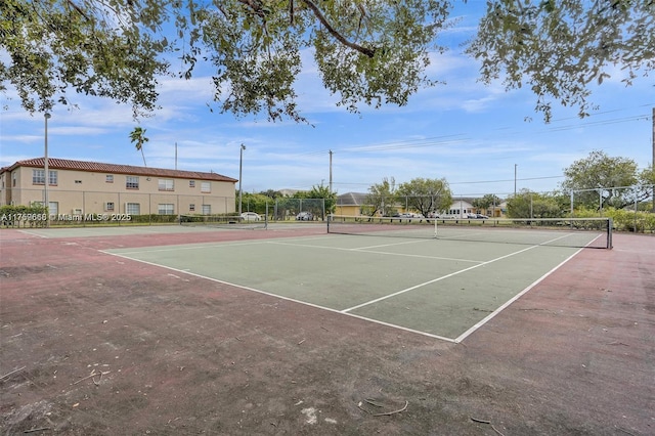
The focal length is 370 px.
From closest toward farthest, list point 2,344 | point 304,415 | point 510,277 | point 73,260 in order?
point 304,415
point 2,344
point 510,277
point 73,260

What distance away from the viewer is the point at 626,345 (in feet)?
13.3

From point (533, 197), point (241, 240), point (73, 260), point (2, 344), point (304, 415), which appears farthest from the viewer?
point (533, 197)

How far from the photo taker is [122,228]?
26703 mm

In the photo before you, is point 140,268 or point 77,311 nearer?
point 77,311

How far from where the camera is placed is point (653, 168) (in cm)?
3612

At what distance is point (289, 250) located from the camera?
13453 mm

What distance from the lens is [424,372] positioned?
11.2 feet

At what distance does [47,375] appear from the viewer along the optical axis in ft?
10.8

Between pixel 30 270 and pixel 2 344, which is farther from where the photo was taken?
pixel 30 270

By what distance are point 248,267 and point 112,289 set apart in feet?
10.6

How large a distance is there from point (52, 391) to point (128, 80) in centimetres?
505

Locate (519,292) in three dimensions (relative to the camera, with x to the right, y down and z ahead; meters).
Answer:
(3.50, 1.35, 6.66)

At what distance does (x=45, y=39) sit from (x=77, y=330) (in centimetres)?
541

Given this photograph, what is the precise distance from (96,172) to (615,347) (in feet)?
142

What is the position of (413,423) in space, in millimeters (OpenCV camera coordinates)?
(611, 1450, 2580)

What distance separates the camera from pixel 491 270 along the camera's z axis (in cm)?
900

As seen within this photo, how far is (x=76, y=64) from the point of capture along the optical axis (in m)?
6.26

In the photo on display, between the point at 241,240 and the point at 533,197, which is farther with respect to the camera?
the point at 533,197

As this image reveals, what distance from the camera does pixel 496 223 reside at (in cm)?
3550

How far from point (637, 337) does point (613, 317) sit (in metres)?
0.84

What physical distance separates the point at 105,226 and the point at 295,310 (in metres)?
29.1

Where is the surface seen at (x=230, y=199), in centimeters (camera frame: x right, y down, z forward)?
(-1216, -238, 4594)
